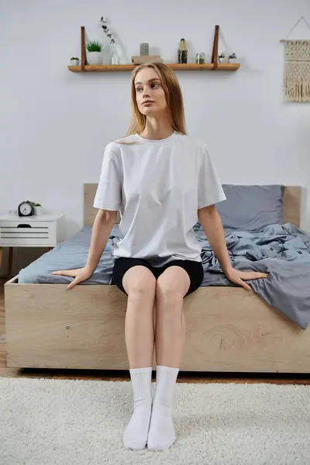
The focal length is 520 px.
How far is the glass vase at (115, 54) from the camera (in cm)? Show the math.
Endpoints: (114, 40), (114, 65)
Real size: about 18.0 cm
Size in pixels = 65 - 40 = 25 px
Depth = focal length * real size / size in pixels = 520 * 18.0 / 25 = 374.4 cm
